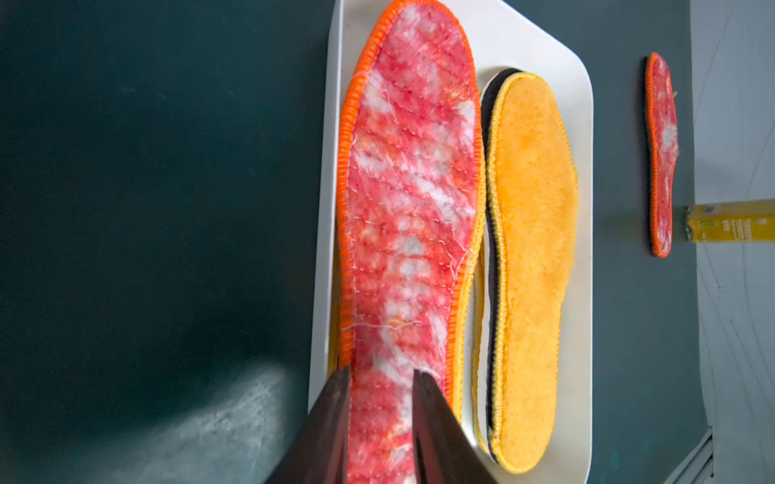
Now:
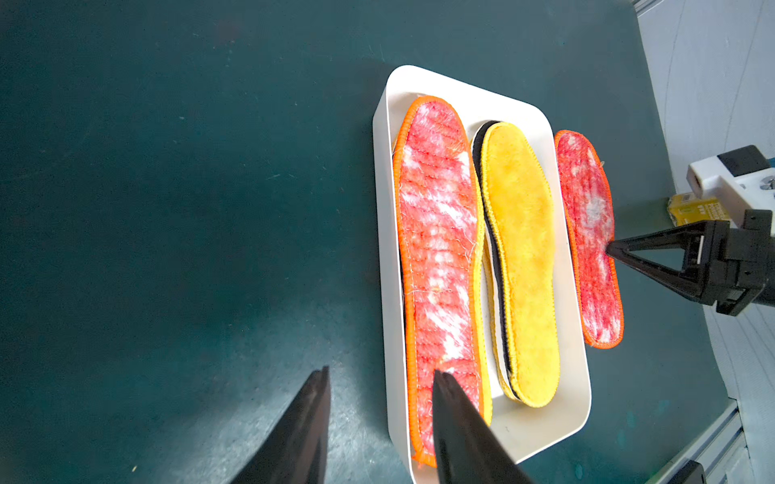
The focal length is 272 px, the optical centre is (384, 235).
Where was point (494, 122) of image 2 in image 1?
[516, 71]
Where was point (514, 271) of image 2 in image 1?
[515, 290]
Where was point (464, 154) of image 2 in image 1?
[469, 104]
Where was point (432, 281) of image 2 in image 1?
[391, 307]
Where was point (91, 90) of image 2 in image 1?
out of view
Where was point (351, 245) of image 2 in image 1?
[270, 229]
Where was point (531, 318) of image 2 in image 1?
[530, 355]
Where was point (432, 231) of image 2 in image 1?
[402, 224]
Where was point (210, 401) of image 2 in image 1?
out of view
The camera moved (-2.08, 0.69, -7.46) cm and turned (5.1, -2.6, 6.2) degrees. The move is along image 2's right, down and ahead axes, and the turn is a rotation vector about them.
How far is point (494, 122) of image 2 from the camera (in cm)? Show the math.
Same point in image 1: (516, 71)
Lens distortion: small, but non-square pixels can throw off triangulation
Depth ≈ 24.7 cm
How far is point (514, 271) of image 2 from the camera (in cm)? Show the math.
Same point in image 1: (515, 290)
Lens distortion: small
Without the rotation = (515, 290) rotated by (-5.1, 2.6, -6.2) degrees = (540, 301)
Shift in y = 301 − 271 = 30 px
Pixels from centre = 301 − 235 = 66 px
Depth = (focal length × move down − pixels from centre × move ahead) / shift = (272 × 0.69 − 66 × (-7.46)) / 30 = (187.68 − (-492.36)) / 30 = 680.04 / 30 = 22.7 cm
